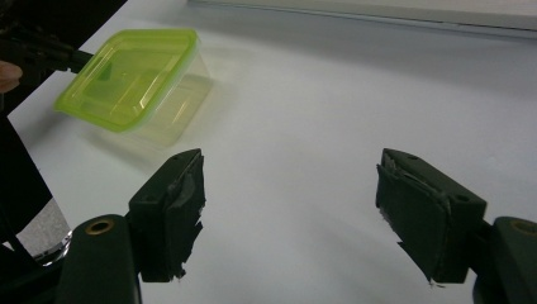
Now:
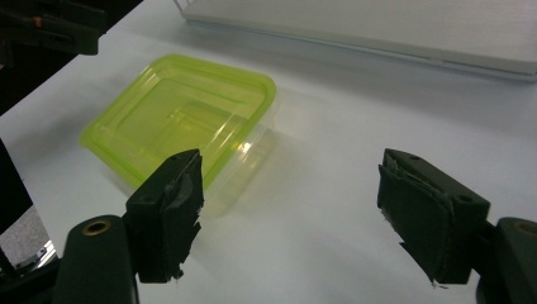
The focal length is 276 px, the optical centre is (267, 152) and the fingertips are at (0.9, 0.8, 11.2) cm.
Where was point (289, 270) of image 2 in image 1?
[293, 252]
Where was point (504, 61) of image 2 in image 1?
[523, 20]
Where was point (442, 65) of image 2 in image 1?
[455, 28]
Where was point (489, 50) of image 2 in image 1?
[507, 8]
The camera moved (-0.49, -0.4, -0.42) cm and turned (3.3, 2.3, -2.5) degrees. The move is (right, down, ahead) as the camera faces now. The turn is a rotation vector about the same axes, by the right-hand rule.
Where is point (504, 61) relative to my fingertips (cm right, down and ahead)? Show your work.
Same point in image 1: (523, 20)
Lens distortion: small
Corrected for the turn = (523, 20) rotated by (-3.3, -2.3, 2.5) degrees = (502, 53)
Shift in y = 53 - 61 = -8 px, too small to triangulate
Depth ~ 17.6 cm
Right of the camera ~ 15.3 cm
Down from the camera ~ -5.9 cm
From the fingertips = (right, down, depth) - fingertips = (15.3, -5.9, 17.6) - (0.9, 0.8, 11.2) = (14.4, -6.7, 6.4) cm
If I closed now, would that point be between the fingertips? no
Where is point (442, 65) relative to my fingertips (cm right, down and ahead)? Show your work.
Same point in image 1: (455, 28)
Lens distortion: small
Corrected for the turn = (455, 28) rotated by (-3.3, -2.3, 2.5) degrees = (440, 57)
Shift in y = 57 - 65 = -8 px, too small to triangulate
Depth ~ 20.3 cm
Right of the camera ~ 13.0 cm
Down from the camera ~ -6.5 cm
From the fingertips = (right, down, depth) - fingertips = (13.0, -6.5, 20.3) - (0.9, 0.8, 11.2) = (12.1, -7.3, 9.1) cm
If I closed now, would that point be between the fingertips? no
